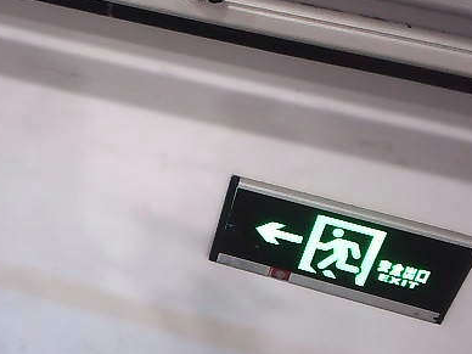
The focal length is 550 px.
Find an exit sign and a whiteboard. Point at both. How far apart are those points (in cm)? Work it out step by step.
Exit sign: pixel (389, 263), depth ≈ 87.4 cm
Whiteboard: pixel (3, 167), depth ≈ 91.7 cm
Difference in the image plane ≈ 64.1 cm
Depth difference = 91.7 − 87.4 = 4.3 cm
Distance = √(difference in the image plane² + depth difference²) = √(64.1² + 4.3²) = 64.2 cm
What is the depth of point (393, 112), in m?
0.775
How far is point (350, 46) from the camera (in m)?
0.371
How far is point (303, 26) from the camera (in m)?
0.365
